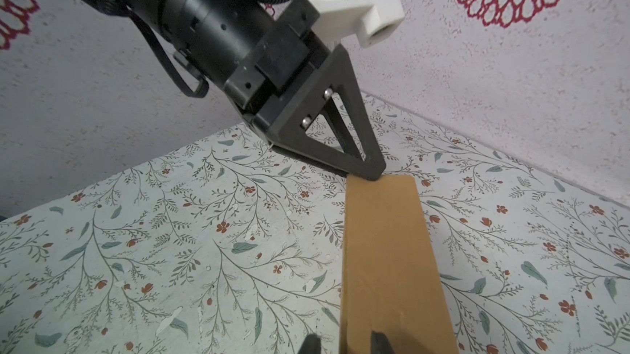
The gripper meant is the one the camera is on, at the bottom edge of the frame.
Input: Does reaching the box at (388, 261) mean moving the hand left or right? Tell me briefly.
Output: Right, as far as I can tell.
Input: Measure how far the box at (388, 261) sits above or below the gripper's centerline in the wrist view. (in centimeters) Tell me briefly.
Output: Jog 0.2 centimeters up.
